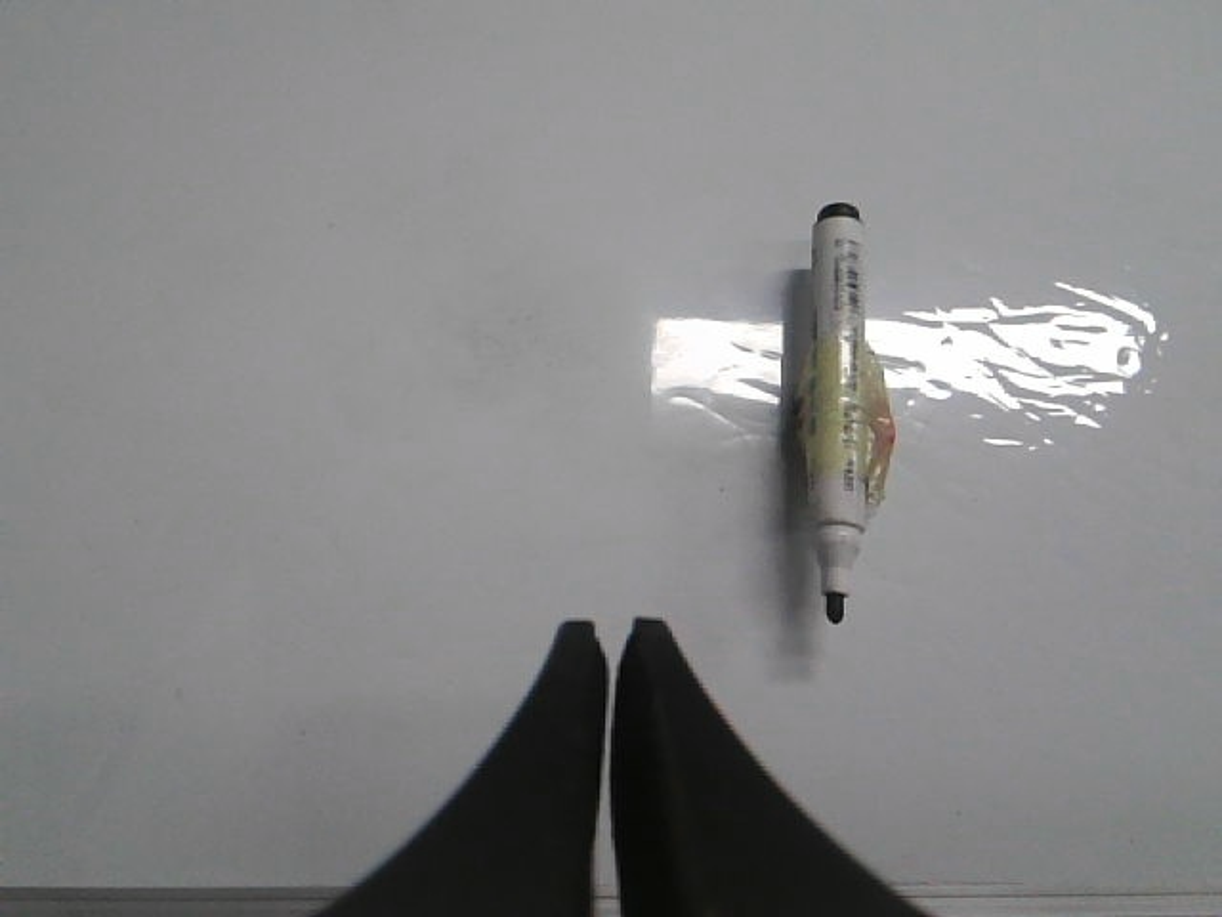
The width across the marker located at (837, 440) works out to 0.016 metres.
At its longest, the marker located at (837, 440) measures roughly 0.126 metres.
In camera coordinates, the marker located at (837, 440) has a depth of 0.262 metres.
